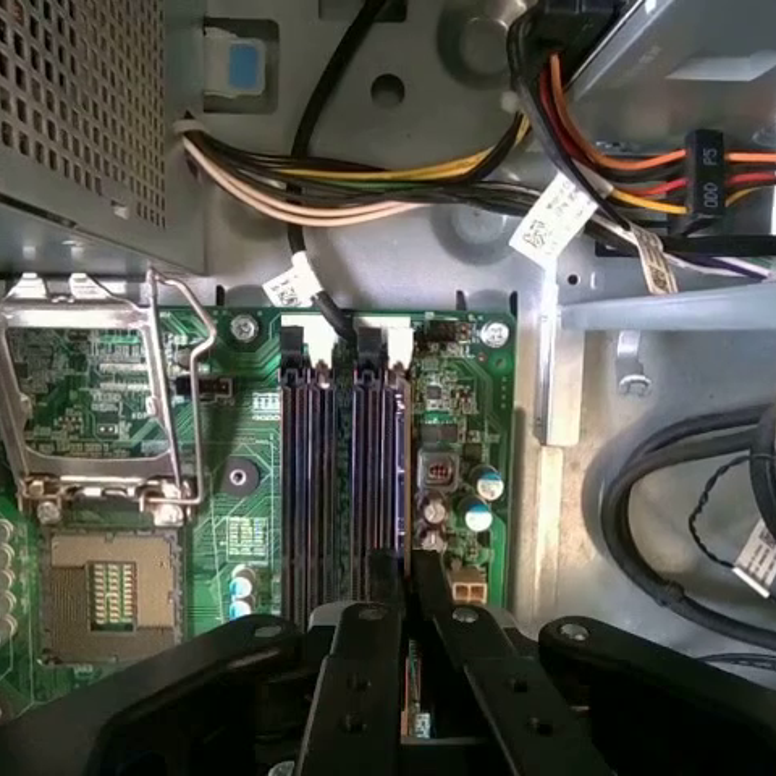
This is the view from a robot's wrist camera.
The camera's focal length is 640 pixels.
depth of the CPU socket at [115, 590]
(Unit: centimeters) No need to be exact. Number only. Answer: 19
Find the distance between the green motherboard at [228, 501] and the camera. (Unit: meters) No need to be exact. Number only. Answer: 0.19
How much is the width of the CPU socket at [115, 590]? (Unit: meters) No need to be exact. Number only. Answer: 0.04
